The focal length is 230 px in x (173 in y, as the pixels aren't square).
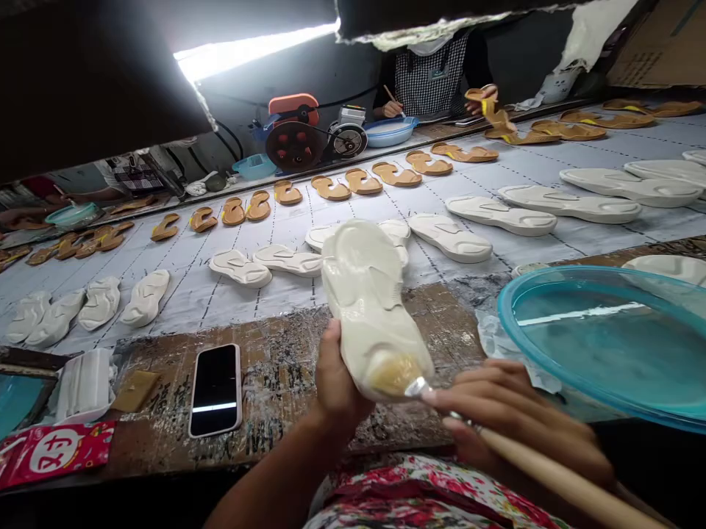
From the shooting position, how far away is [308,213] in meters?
0.777

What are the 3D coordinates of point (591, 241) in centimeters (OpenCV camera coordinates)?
(45.5, -5.8, 55.1)

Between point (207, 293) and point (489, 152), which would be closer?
point (207, 293)

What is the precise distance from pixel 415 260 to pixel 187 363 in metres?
0.533

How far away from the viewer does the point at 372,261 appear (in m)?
0.262

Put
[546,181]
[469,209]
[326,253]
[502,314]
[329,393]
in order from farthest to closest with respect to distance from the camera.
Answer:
[546,181]
[469,209]
[502,314]
[326,253]
[329,393]

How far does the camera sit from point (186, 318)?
19.35 inches

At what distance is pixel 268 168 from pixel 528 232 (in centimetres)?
105.9

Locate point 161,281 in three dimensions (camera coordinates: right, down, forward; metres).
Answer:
(-0.549, 0.065, 0.588)

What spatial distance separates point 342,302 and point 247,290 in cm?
40.3

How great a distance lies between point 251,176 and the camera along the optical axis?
1.065 metres

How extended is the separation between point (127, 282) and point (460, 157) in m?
1.241

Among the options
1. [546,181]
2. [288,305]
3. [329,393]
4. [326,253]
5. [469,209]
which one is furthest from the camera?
[546,181]

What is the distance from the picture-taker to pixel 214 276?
0.594 m

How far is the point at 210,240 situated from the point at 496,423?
86.5 centimetres

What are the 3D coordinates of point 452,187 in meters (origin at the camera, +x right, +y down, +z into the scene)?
(0.290, -0.308, 0.772)

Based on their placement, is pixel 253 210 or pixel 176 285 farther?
pixel 253 210

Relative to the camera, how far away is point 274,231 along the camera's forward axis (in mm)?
724

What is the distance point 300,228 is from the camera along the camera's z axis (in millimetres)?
709

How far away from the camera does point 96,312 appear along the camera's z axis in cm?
52.3

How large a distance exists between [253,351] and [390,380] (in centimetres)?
29.5

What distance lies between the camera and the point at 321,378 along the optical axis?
0.616 feet

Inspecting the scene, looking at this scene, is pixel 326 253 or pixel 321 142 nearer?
pixel 326 253
